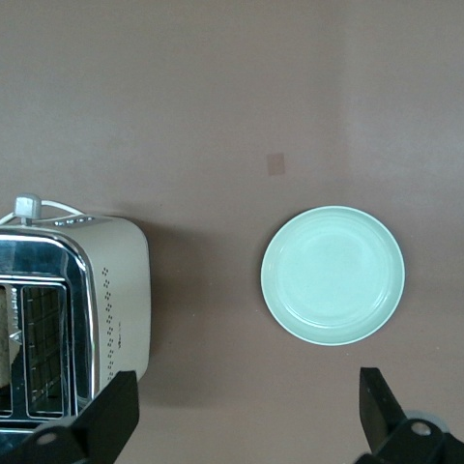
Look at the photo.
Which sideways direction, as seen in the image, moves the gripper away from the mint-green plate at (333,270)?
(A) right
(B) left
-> B
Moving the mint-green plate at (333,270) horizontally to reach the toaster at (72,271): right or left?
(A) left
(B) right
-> A
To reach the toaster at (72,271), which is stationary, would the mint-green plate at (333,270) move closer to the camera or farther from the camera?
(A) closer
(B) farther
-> A
